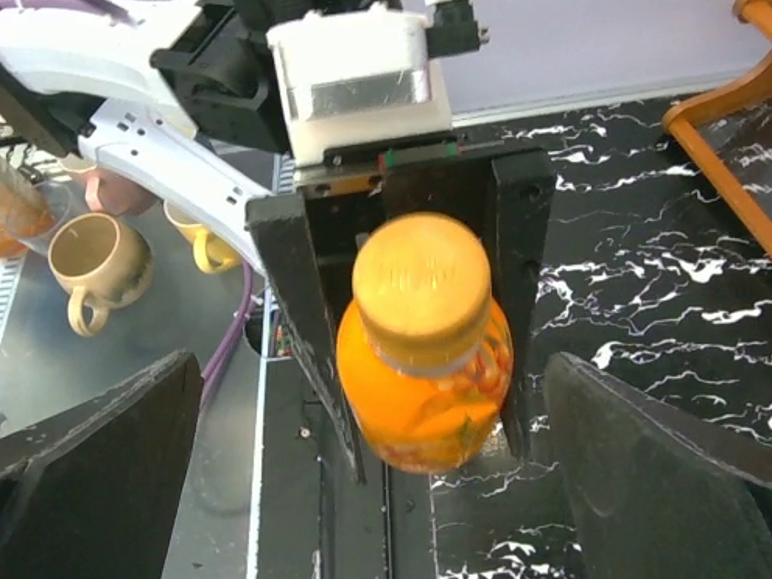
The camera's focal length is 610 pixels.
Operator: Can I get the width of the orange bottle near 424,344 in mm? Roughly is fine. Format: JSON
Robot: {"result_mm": 59}
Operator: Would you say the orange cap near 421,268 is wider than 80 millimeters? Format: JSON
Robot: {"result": false}
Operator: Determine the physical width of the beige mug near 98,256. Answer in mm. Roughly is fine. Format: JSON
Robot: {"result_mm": 94}
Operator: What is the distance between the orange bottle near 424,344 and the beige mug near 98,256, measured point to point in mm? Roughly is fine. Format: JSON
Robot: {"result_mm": 614}
